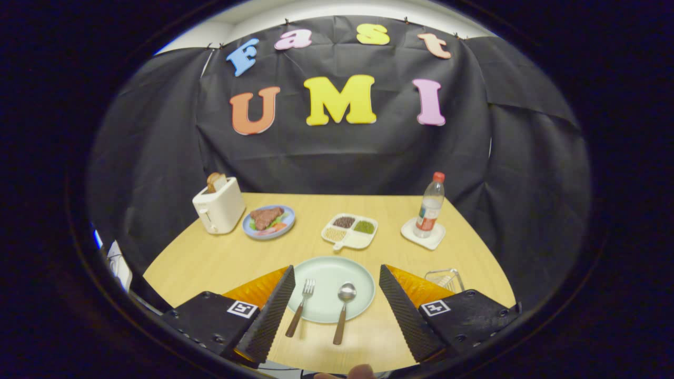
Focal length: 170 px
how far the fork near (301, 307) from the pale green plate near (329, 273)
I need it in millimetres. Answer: 124 mm
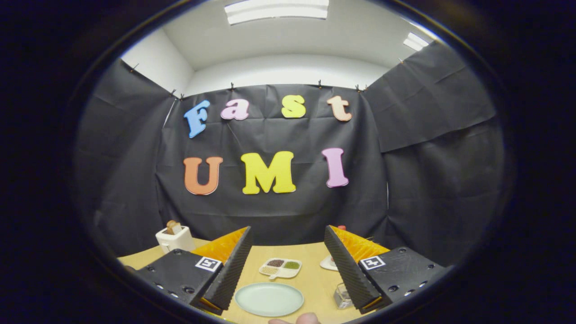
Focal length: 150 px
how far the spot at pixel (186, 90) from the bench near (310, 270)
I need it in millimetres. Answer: 2239 mm
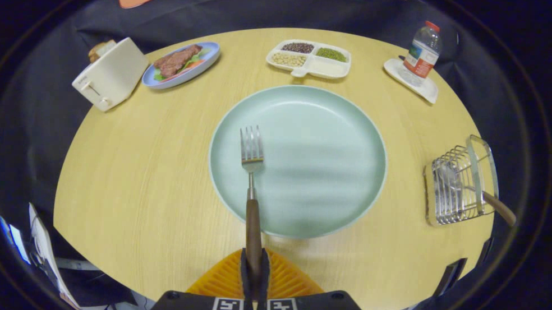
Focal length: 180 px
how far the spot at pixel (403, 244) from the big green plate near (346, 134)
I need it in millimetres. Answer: 185 mm
